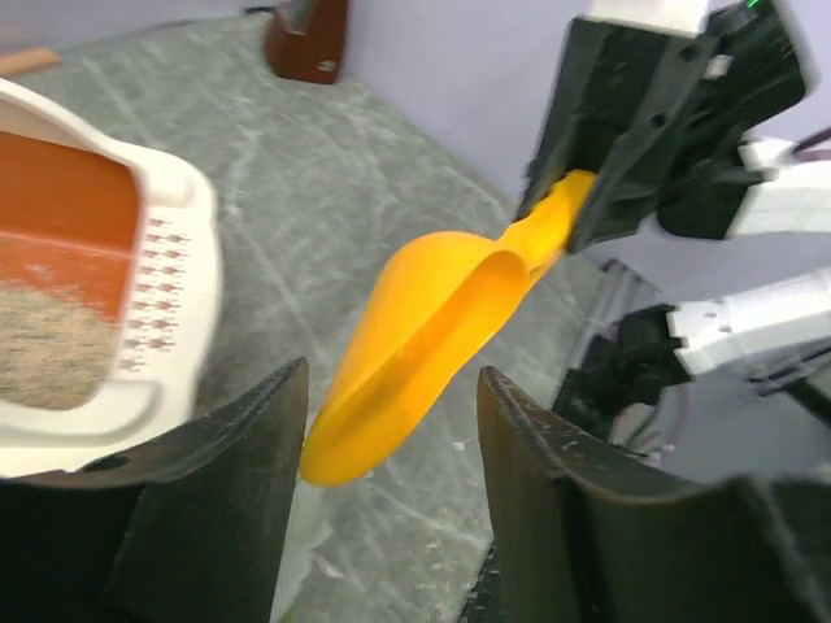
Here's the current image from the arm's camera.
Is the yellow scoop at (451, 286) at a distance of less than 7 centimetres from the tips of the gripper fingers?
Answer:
Yes.
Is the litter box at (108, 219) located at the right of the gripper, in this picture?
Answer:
No.
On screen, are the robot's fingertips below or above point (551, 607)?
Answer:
Above.
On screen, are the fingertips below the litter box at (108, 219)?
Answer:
Yes.
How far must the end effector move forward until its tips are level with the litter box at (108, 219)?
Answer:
Approx. 27 centimetres.
